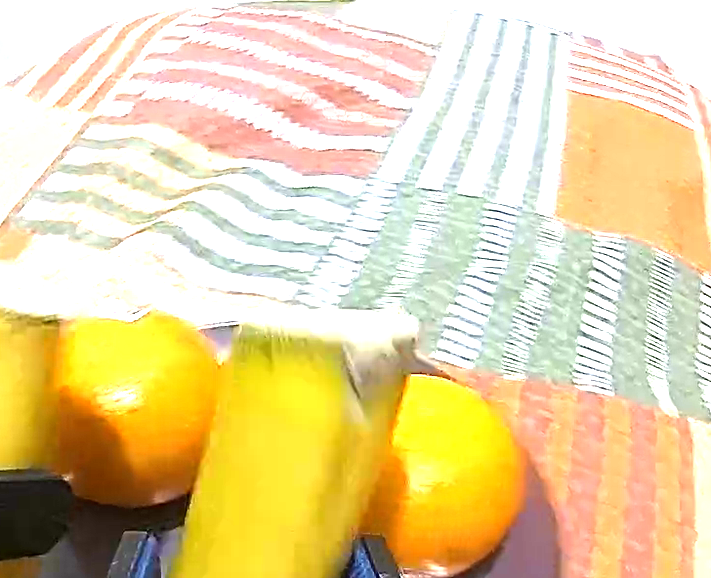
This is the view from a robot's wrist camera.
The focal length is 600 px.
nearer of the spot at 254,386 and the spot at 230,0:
spot at 254,386
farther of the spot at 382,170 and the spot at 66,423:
spot at 382,170
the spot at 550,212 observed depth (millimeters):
342
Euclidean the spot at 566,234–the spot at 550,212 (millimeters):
19
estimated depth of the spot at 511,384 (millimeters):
252
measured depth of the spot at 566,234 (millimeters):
330
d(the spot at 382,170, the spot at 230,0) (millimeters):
1004
